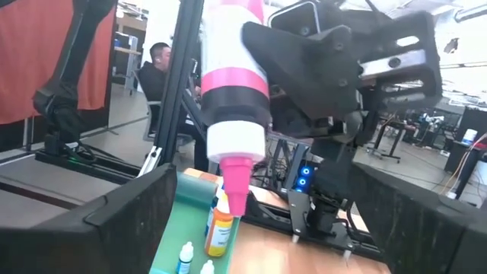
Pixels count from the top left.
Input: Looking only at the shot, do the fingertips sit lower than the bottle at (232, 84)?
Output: Yes.
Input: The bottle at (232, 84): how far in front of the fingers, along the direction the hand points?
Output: The bottle at (232, 84): 1.3 cm.
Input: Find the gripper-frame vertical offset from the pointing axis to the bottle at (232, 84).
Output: Move 3.8 cm up.
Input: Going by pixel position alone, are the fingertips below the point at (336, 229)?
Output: No.
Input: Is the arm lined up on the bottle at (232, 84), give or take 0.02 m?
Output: no
